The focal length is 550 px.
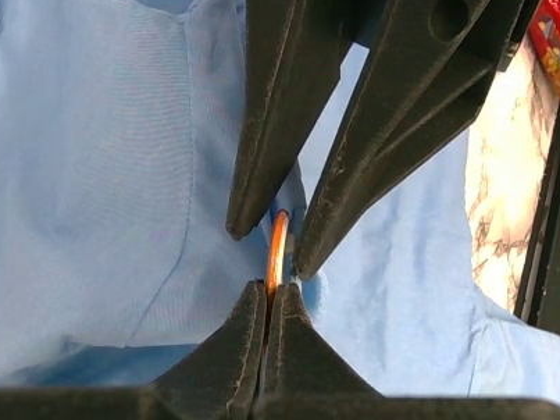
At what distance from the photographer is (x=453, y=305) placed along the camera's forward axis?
392mm

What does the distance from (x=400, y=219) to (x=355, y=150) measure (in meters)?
0.264

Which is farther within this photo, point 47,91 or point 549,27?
point 549,27

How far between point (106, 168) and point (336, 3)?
0.100m

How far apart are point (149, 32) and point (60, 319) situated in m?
0.109

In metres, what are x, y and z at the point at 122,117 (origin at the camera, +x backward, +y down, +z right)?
(-0.198, -0.033, -0.056)

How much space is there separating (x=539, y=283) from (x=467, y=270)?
0.125 meters

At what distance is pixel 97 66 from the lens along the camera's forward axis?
8.24 inches

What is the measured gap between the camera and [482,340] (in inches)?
15.49

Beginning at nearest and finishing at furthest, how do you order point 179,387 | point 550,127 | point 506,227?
point 179,387 < point 506,227 < point 550,127

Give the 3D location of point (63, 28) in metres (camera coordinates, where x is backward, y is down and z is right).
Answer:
(-0.242, -0.079, -0.095)

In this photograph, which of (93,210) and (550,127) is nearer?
(93,210)

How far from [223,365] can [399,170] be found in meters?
0.098

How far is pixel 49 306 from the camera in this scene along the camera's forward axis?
0.178 meters

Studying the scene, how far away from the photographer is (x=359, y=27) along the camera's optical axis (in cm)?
17.1

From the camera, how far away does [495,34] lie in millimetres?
131

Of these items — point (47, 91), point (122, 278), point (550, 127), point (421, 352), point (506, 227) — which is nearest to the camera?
point (122, 278)

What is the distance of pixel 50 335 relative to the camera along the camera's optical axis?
17.4cm

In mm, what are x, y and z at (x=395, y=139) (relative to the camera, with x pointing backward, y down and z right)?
(-134, -17, 29)

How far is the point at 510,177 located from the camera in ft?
1.595

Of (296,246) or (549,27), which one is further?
(549,27)

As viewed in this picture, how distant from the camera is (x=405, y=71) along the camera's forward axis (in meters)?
0.122
